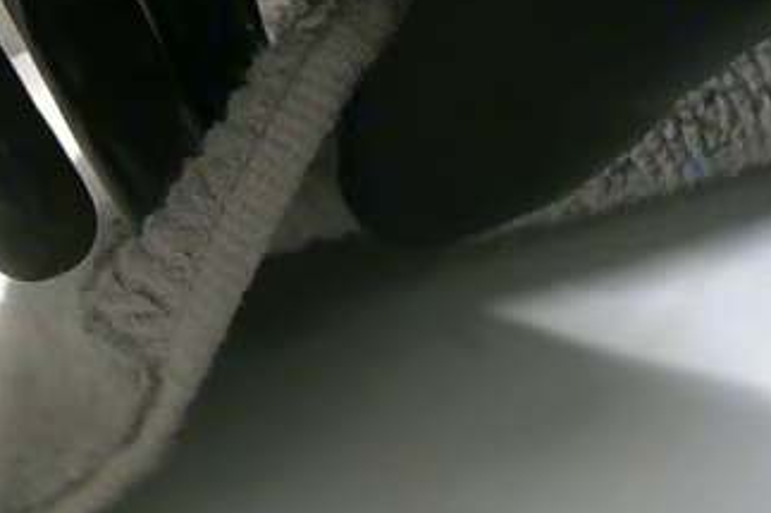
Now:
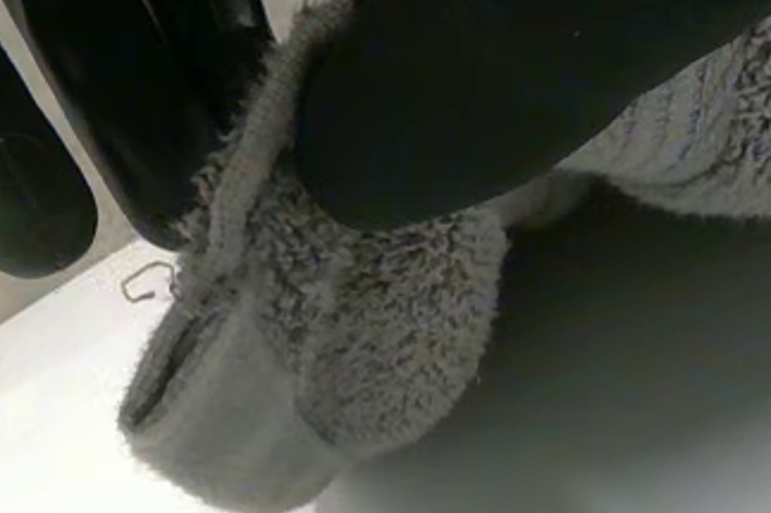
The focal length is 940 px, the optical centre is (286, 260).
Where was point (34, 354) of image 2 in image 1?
out of view
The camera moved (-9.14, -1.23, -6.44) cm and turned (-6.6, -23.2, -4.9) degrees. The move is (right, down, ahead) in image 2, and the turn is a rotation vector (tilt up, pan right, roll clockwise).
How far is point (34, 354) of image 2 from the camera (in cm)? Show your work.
In image 1: out of view, so can't triangulate
Depth ≈ 57.1 cm
